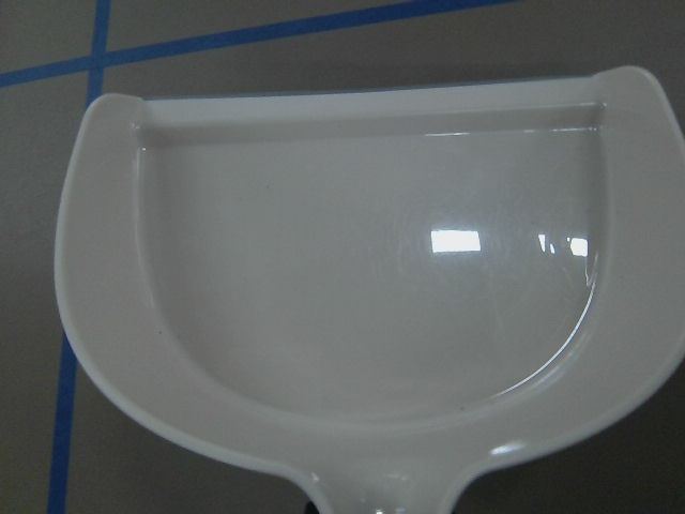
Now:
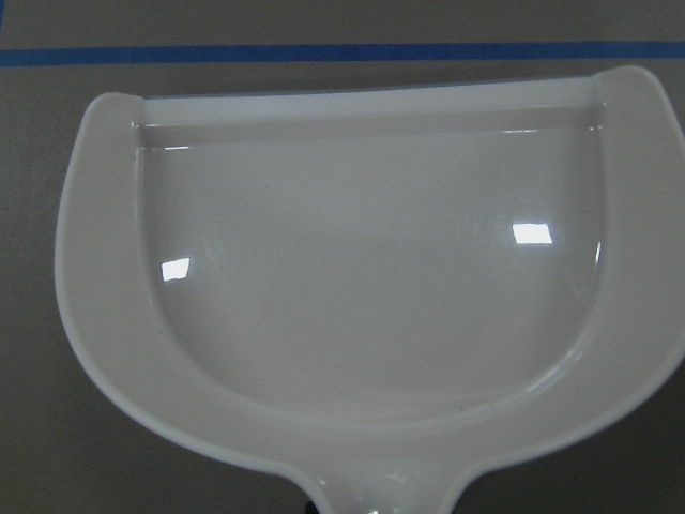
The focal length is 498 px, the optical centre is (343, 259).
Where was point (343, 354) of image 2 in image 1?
[345, 365]
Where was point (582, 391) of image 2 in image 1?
[579, 390]
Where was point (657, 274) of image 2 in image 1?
[652, 269]
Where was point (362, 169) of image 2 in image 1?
[355, 184]
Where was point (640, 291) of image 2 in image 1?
[636, 287]
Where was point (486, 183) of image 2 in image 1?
[477, 189]
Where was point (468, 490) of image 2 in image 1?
[475, 492]
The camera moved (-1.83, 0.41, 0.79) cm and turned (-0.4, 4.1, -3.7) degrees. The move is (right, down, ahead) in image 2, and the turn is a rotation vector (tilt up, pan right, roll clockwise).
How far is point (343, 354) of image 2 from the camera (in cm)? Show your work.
Same point in image 1: (345, 365)
Lens distortion: small
With the camera's turn undone = (345, 365) rotated by (0.4, -4.1, 3.7) degrees = (303, 360)
Shift in x = 303 − 343 = -40 px
Pixels from centre = 303 − 343 = -40 px
Depth = (focal length × move right − pixels from centre × move ahead) / shift = (498 × (-1.83) − (-40) × 0.79) / (-40) = (-911.34 − (-31.6)) / (-40) = -879.74 / (-40) = 22.0 cm
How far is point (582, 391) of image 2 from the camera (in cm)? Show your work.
Same point in image 1: (579, 390)
Lens distortion: small
With the camera's turn undone = (579, 390) rotated by (0.4, -4.1, 3.7) degrees = (528, 396)
Shift in x = 528 − 582 = -54 px
Pixels from centre = 528 − 343 = 185 px
Depth = (focal length × move right − pixels from centre × move ahead) / shift = (498 × (-1.83) − 185 × 0.79) / (-54) = (-911.34 − 146.15) / (-54) = -1057.49 / (-54) = 19.6 cm
